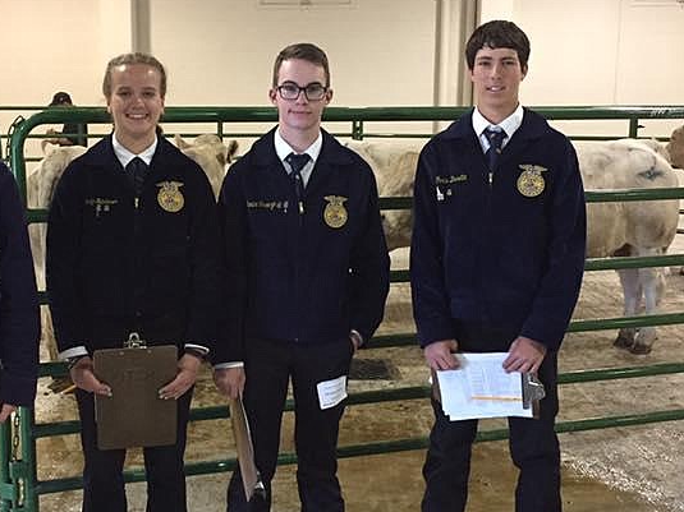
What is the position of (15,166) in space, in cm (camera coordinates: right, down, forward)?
(-103, -29, 305)

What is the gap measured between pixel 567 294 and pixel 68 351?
1374mm

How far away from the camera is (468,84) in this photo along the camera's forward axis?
1180 centimetres

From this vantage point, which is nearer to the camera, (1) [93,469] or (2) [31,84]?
(1) [93,469]

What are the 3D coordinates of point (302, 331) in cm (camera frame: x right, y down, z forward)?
(-11, 21, 277)

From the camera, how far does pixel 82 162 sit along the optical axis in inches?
101

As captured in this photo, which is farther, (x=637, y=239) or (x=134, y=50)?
(x=134, y=50)

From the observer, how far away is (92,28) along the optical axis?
11875 mm

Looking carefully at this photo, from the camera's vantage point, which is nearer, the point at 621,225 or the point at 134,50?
the point at 621,225

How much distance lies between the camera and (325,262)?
2761 millimetres

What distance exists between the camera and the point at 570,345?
21.5ft

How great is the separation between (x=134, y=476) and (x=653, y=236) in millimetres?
4314

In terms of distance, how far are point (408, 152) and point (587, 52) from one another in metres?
6.73

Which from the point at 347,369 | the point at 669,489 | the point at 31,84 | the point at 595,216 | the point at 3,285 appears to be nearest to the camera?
the point at 3,285

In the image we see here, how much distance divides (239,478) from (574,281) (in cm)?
113

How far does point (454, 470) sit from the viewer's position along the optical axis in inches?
118

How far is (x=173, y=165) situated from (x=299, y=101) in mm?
386

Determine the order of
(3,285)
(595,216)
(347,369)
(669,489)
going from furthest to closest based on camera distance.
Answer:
1. (595,216)
2. (669,489)
3. (347,369)
4. (3,285)

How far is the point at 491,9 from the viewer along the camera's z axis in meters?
11.8

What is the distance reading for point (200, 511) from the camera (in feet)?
12.5

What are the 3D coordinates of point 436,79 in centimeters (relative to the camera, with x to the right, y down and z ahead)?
(114, -214, 1216)

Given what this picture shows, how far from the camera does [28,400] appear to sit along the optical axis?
98.6 inches
